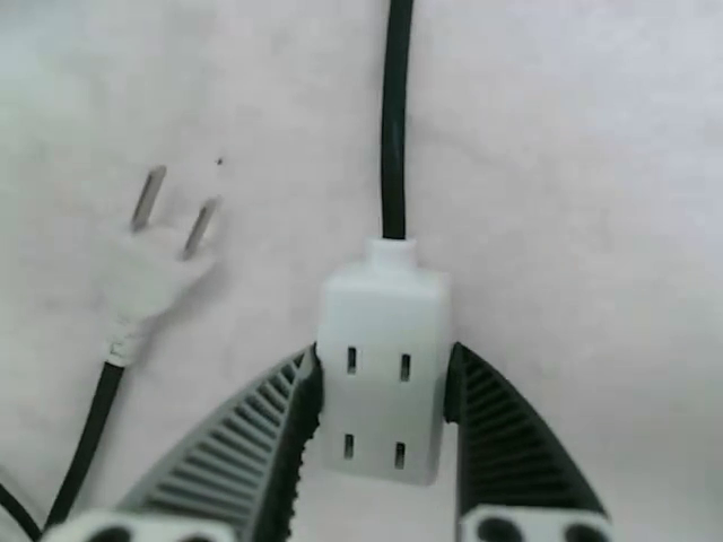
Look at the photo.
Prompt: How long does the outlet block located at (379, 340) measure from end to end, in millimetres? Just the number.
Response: 55

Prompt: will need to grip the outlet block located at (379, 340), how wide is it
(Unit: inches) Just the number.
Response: 1.2

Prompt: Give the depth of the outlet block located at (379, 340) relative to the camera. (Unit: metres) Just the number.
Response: 0.114

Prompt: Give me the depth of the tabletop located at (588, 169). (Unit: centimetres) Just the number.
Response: 11.6

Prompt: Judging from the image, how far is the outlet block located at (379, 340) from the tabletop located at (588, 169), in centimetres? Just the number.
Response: 6.1

